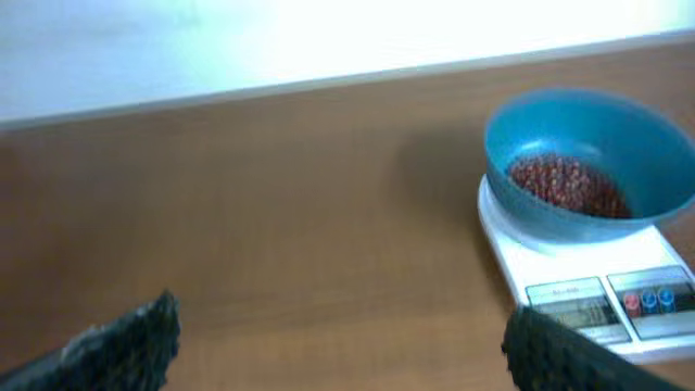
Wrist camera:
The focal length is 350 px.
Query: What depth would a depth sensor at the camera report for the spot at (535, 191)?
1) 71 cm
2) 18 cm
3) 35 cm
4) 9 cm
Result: 3
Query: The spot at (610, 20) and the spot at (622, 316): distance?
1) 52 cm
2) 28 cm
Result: 1
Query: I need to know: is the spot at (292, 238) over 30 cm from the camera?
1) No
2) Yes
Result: 2
